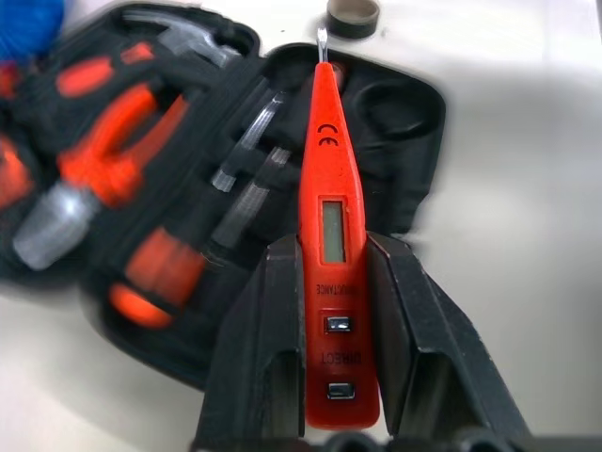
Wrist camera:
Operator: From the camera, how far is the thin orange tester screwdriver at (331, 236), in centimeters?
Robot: 8.9 cm
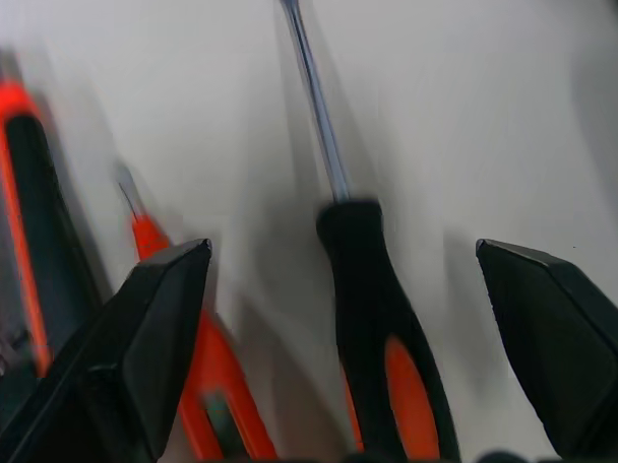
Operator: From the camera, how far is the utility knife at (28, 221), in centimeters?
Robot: 10.3 cm
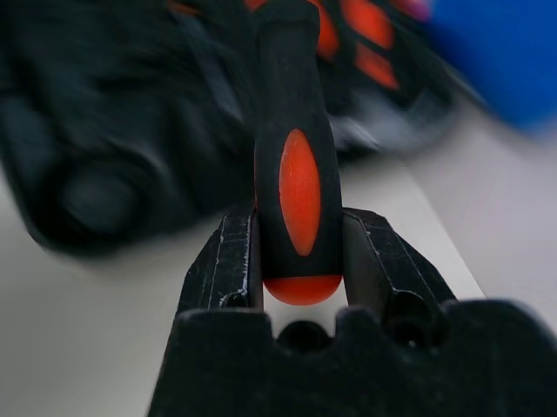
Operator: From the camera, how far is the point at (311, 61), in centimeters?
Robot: 11.5 cm
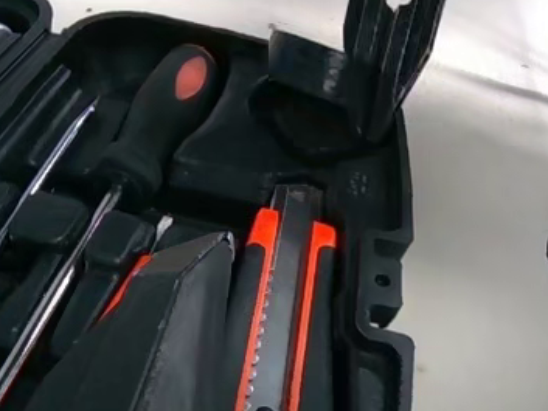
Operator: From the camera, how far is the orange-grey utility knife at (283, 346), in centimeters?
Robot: 15.6 cm
